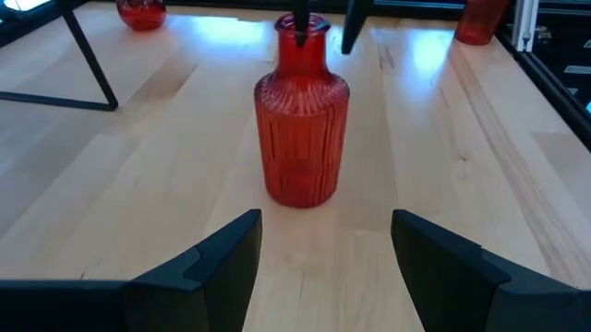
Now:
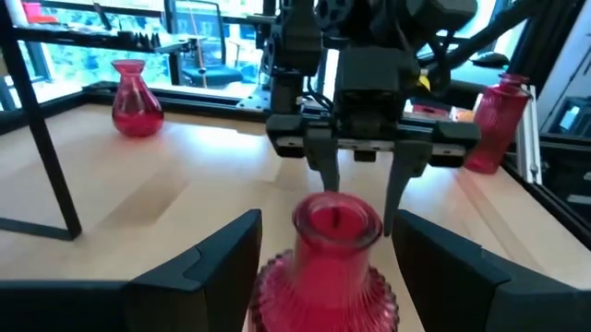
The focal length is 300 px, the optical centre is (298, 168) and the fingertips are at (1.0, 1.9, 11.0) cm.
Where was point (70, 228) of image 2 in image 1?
[110, 102]
